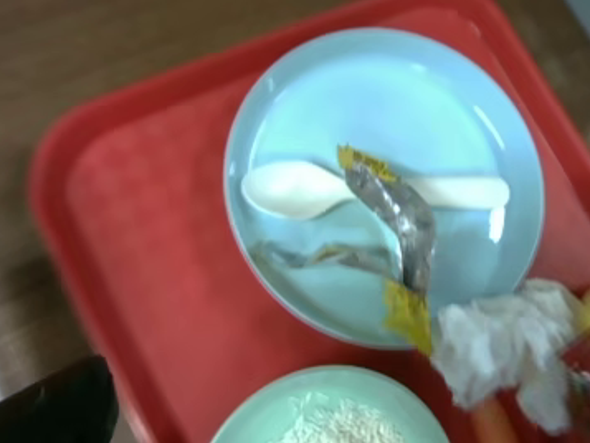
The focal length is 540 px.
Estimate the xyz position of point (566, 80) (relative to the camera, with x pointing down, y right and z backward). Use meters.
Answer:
(-0.099, 0.189, -0.347)

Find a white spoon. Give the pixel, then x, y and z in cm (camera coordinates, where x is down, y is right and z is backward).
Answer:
(298,189), at (-1.8, 0.3, -29.7)

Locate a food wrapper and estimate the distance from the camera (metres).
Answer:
[404, 227], 0.270 metres

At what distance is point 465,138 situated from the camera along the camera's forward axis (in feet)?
1.057

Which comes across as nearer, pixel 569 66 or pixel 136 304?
pixel 136 304

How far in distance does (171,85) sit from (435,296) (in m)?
0.190

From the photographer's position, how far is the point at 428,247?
0.877ft

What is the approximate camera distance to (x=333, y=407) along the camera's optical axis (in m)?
0.272

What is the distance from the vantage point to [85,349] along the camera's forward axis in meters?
0.287

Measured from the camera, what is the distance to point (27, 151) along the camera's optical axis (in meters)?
0.305

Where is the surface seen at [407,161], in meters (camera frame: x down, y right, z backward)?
(-0.036, 0.068, -0.316)

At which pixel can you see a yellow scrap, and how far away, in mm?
[366, 162], 293 mm

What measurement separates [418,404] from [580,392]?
7.4cm

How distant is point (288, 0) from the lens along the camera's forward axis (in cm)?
33.9

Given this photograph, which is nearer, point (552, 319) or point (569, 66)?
point (552, 319)

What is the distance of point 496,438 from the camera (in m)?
0.273

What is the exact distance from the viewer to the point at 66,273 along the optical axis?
27.8 cm

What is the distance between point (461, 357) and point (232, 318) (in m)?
0.120

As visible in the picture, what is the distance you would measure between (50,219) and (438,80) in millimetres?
232

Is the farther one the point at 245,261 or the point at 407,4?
the point at 407,4
